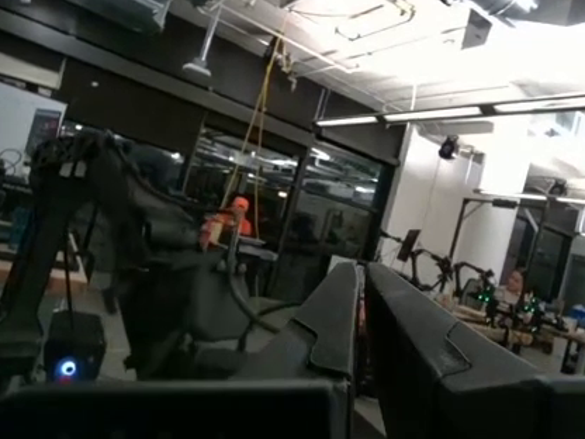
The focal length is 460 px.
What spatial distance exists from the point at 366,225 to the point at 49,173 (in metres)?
2.73

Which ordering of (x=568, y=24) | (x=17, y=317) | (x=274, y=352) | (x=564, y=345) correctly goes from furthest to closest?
(x=564, y=345) > (x=568, y=24) > (x=17, y=317) > (x=274, y=352)

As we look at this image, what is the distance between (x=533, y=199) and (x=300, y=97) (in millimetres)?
1843

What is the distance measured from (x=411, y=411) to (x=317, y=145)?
2.86m

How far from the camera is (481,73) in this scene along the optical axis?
2388 millimetres

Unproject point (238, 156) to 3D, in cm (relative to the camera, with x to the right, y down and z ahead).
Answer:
(-30.4, -35.8, 264.3)

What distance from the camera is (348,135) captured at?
117.12 inches

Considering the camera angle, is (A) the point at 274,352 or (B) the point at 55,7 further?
(B) the point at 55,7

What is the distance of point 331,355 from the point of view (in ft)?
0.21

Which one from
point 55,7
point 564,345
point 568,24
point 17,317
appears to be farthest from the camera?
point 564,345

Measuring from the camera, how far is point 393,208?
305.7 centimetres

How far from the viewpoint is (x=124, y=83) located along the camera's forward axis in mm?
2258

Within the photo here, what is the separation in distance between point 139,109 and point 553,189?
111.89 inches

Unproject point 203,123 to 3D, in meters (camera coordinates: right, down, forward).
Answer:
(-0.476, -0.519, 2.499)

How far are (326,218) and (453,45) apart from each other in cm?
131.8

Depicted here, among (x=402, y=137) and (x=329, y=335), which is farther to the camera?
(x=402, y=137)

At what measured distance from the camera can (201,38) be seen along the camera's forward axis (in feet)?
7.72

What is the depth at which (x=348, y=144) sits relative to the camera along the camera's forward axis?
298.8 centimetres

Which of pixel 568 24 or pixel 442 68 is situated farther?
pixel 442 68

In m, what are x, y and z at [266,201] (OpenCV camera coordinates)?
(-0.152, -0.107, 2.789)

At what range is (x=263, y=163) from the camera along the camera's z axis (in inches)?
107.80

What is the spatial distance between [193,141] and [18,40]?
872mm

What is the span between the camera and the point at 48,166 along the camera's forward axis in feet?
1.95
